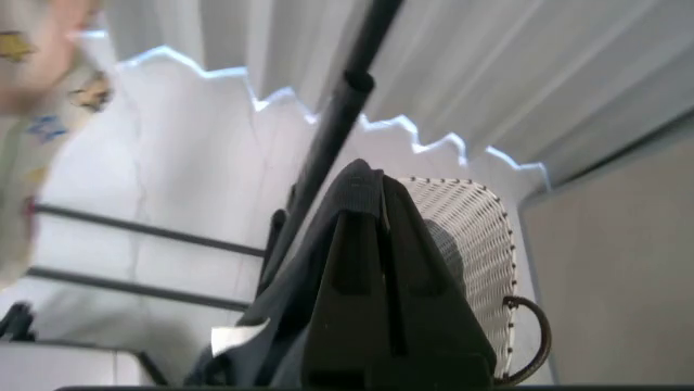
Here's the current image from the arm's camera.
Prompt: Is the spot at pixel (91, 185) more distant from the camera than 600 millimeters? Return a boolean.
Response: True

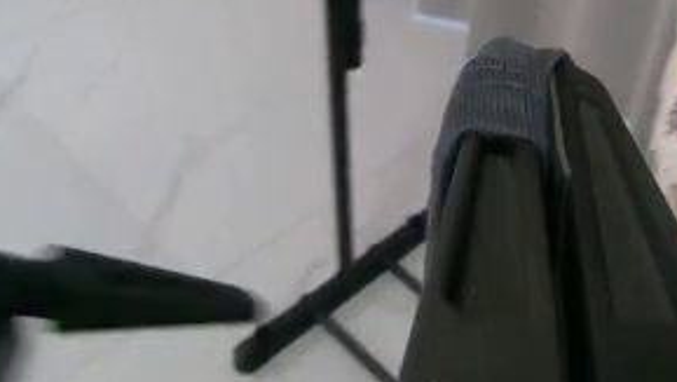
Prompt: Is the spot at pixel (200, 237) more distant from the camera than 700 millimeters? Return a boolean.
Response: True

